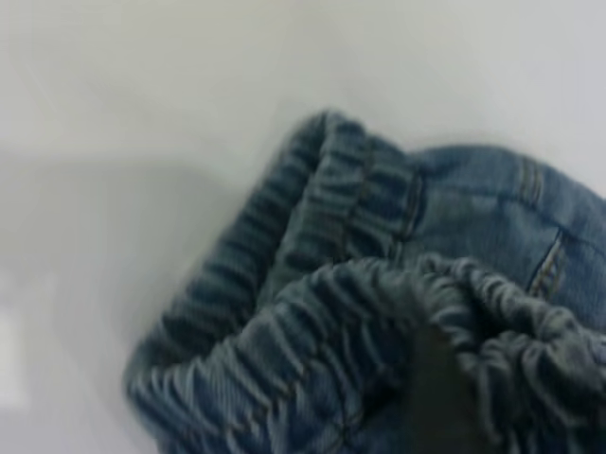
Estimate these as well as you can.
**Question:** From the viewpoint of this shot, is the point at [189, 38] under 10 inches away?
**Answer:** Yes.

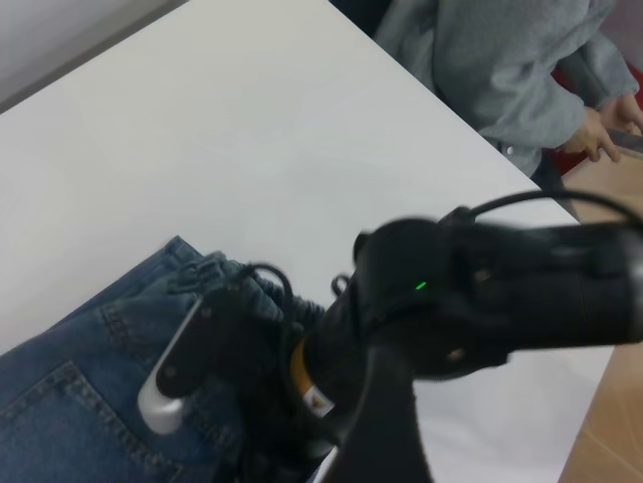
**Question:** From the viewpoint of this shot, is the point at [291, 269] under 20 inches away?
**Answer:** No.

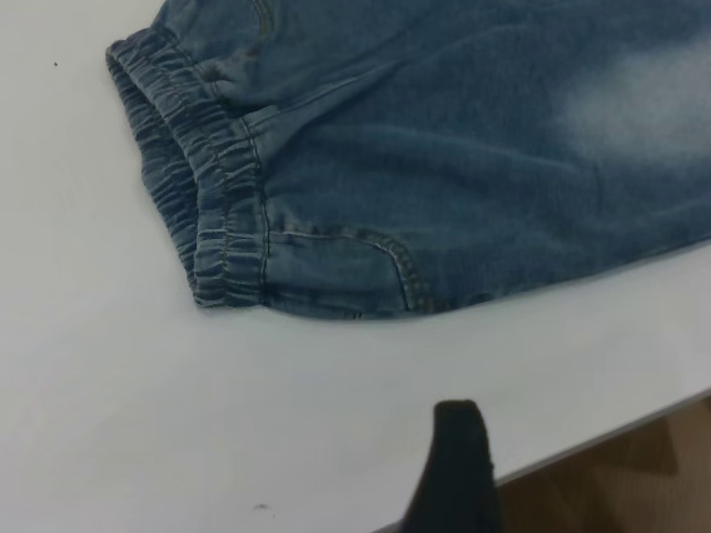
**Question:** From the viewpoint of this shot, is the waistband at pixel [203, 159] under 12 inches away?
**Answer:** No.

